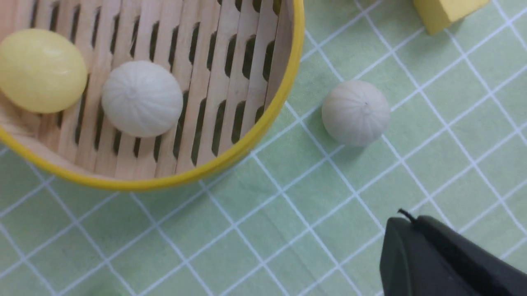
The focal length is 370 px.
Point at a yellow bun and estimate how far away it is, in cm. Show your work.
Position in the image: (43, 65)
Endpoints: (43, 30), (43, 113)
Span in pixels = 113 - 30 = 83 px
Actual span ≈ 5.4 cm
Distance from the camera = focal length * actual span / span in pixels = 370 * 5.4 / 83 = 24.1 cm
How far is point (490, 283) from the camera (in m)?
0.084
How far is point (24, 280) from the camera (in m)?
0.293
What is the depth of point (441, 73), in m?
0.311
